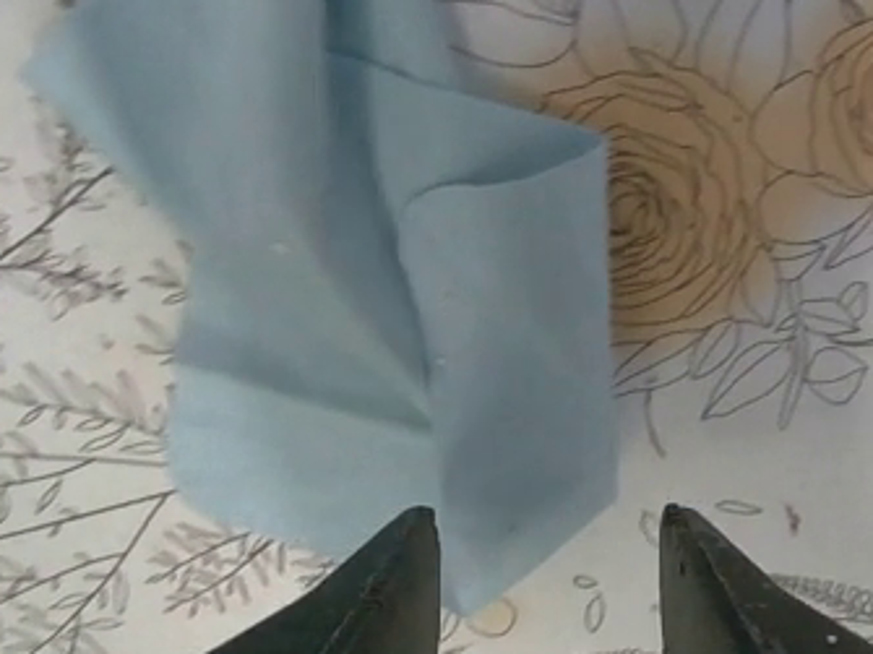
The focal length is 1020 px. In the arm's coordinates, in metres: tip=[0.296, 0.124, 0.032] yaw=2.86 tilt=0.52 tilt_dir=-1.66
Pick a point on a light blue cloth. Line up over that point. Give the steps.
Light blue cloth: at (392, 350)
Going straight down, the gripper lands at: (553, 496)
Gap right in the picture ≈ -0.026 m
Gap up in the picture ≈ 0.022 m
Picture right, in the arm's axes = (cos(yaw), sin(yaw)) = (cos(2.86), sin(2.86)) = (-0.961, 0.278)
Picture up, in the arm's axes = (-sin(yaw), cos(yaw)) = (-0.278, -0.961)
Move = gap right × picture right + gap up × picture up = -0.026 × (-0.961, 0.278) + 0.022 × (-0.278, -0.961) = (0.019, -0.028) m
New position = tip + move = (0.296, 0.124) + (0.019, -0.028) = (0.315, 0.096) m
Length of the move = √(0.019² + (-0.028)²) = 0.034 m
Lined up already (within 0.02 m)? 0.034 ≥ 0.02, so no
